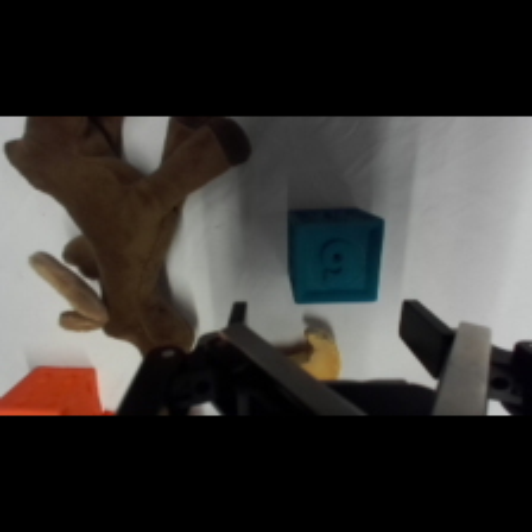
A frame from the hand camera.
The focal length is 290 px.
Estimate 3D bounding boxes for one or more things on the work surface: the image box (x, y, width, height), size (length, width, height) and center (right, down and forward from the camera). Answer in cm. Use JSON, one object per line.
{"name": "teal toy block", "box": [290, 209, 95, 95], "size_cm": [5.9, 5.8, 5.0], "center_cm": [4.5, -1.1, 20.9]}

